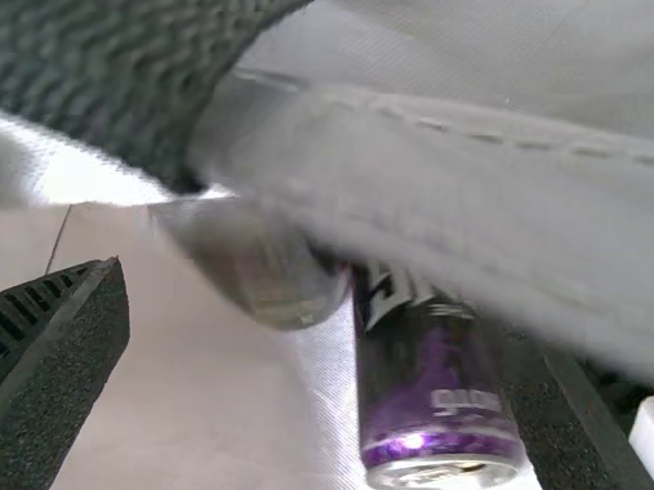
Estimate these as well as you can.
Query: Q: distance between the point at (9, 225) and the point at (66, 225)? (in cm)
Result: 2.3
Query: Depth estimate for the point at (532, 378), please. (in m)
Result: 0.085
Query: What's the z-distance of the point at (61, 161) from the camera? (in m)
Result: 0.100
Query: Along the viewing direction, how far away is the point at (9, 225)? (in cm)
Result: 22.6
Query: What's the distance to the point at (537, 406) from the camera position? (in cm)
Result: 8.3
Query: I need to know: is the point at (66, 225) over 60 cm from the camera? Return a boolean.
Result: false
